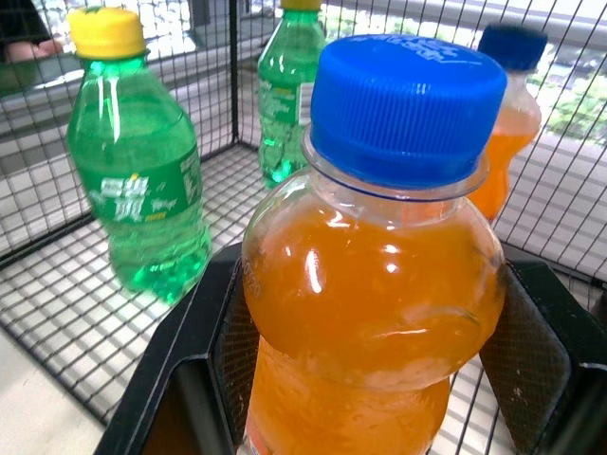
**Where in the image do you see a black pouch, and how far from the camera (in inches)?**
not in the image

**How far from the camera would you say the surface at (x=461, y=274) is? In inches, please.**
roughly 2.7 inches

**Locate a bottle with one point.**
(x=374, y=276)

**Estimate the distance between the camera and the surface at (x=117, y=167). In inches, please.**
roughly 7.0 inches

